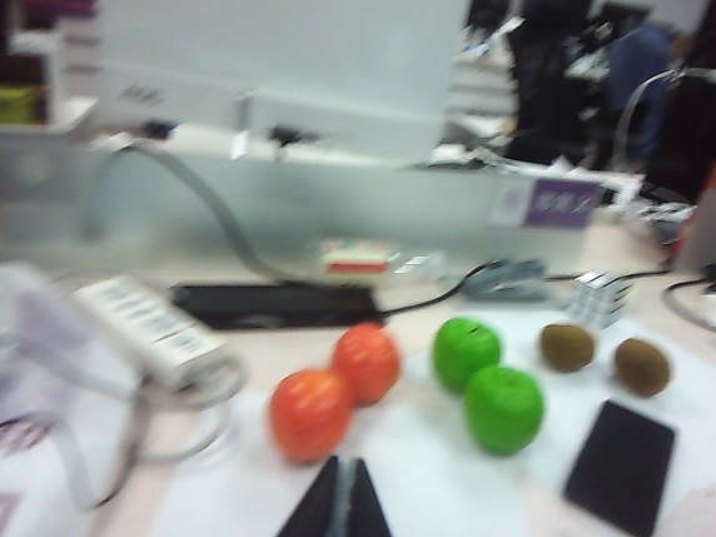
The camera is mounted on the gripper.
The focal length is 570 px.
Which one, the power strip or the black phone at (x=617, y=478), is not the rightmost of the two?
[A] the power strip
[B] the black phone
[A]

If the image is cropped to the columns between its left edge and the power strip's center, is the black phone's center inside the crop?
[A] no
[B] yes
[A]

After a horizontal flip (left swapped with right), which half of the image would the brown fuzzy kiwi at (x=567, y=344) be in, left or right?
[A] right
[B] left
[B]

